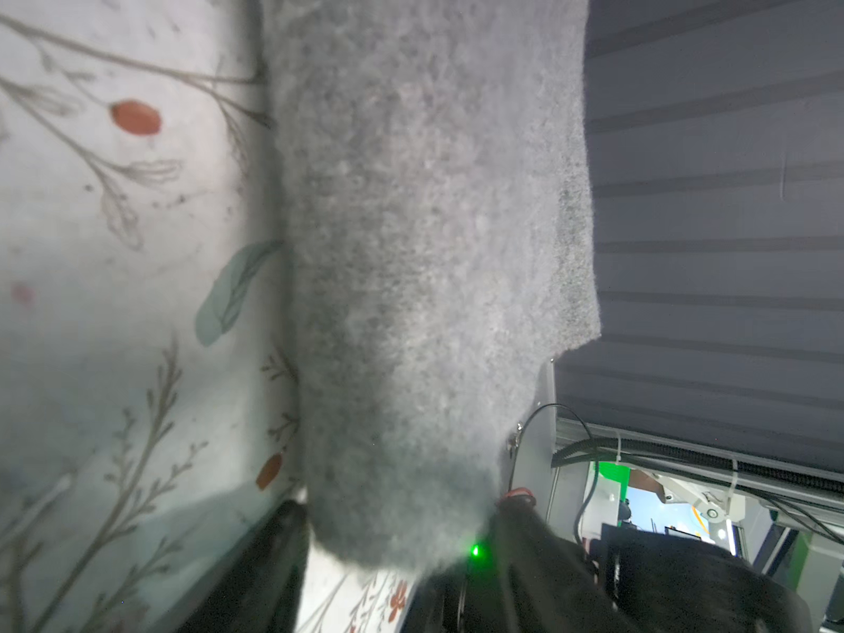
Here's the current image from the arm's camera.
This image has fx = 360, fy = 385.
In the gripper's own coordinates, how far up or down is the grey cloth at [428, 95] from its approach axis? Up 9.2 centimetres
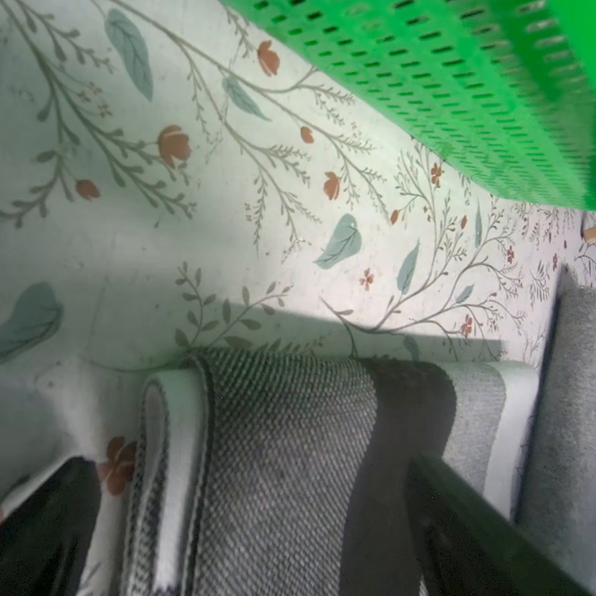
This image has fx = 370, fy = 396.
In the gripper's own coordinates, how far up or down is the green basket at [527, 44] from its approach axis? Up 9.1 centimetres
